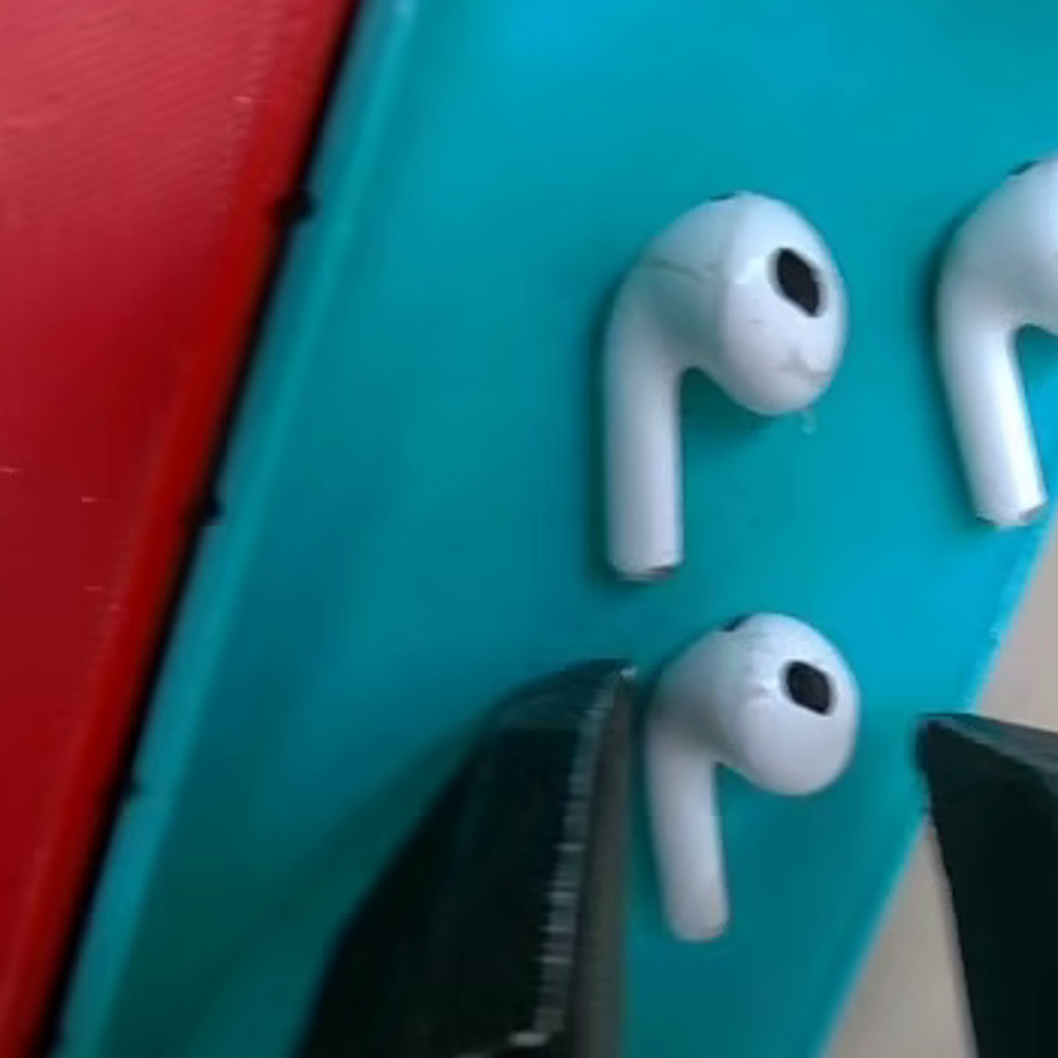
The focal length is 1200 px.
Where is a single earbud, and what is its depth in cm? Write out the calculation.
Position in the image: (760, 730)
Edge pixels: (654, 850), (817, 637)
Span in pixels = √((817 − 654)² + (850 − 637)²) = 268 px
True span ≈ 2.4 cm
Depth = focal length × true span ÷ span in pixels = 1200 × 2.4 ÷ 268 = 10.7 cm
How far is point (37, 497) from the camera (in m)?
0.080
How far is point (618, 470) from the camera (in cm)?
9.6
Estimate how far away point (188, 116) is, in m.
0.079
